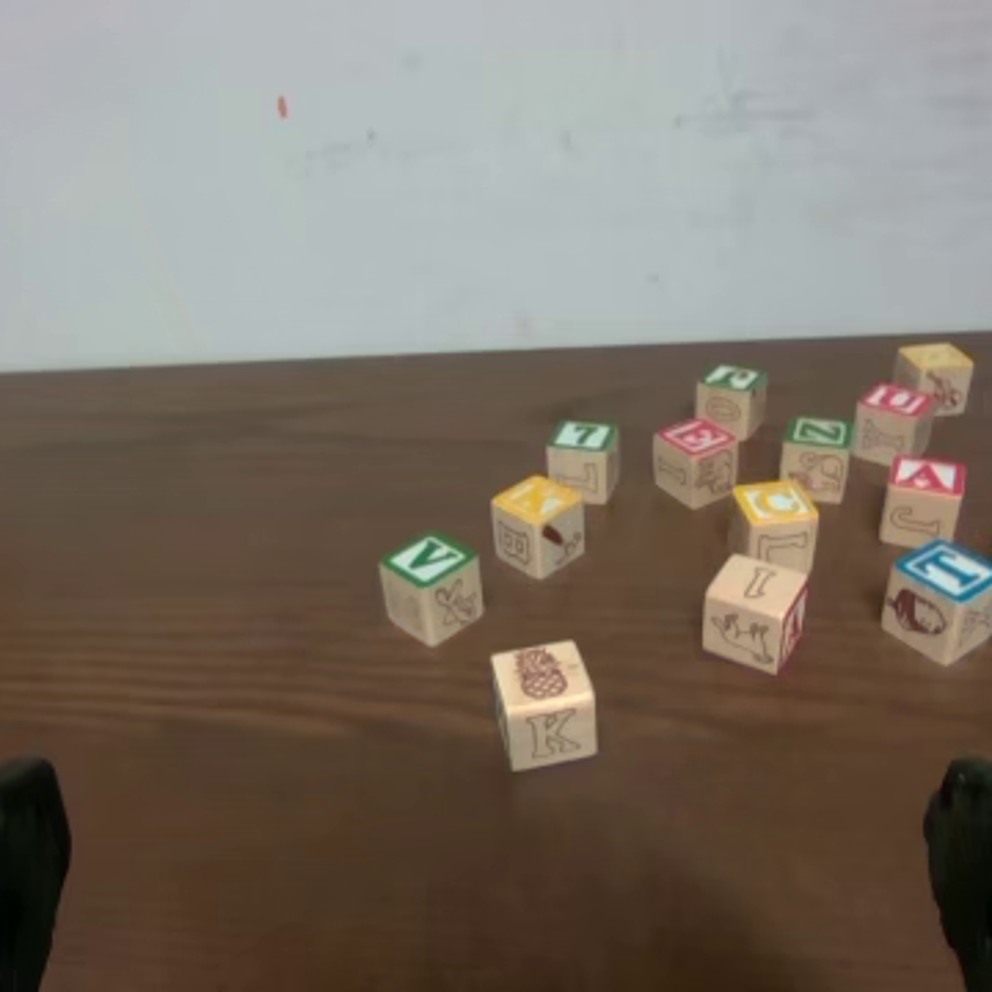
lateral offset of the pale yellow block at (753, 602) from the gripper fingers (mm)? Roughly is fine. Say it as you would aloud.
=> Right ninety-six millimetres.
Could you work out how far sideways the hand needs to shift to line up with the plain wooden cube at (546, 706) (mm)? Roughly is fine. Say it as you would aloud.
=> Right nineteen millimetres.
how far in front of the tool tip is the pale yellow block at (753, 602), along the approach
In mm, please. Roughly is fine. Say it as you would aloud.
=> Two hundred five millimetres.
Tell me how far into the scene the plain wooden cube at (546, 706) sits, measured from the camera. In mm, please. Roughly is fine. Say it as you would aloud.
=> Two hundred ninety-one millimetres.
